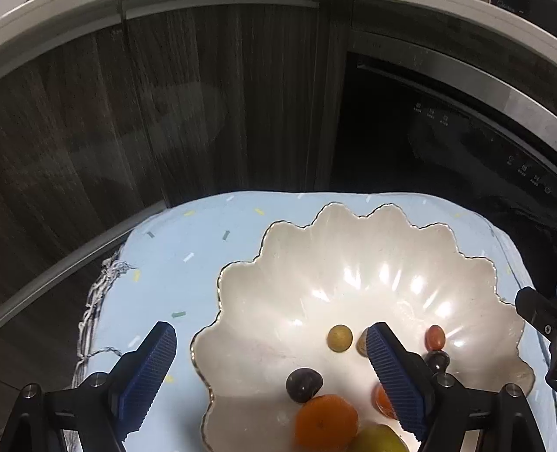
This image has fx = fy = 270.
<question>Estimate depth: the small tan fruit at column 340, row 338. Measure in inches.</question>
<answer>8.1 inches</answer>
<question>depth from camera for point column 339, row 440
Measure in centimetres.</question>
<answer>13.5 centimetres</answer>
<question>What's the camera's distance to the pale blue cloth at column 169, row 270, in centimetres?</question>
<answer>27.7 centimetres</answer>
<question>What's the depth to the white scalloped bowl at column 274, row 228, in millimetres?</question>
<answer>233 millimetres</answer>
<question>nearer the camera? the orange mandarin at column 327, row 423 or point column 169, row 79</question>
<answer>the orange mandarin at column 327, row 423</answer>
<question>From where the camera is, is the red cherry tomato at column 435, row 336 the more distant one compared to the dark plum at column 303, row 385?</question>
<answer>yes</answer>
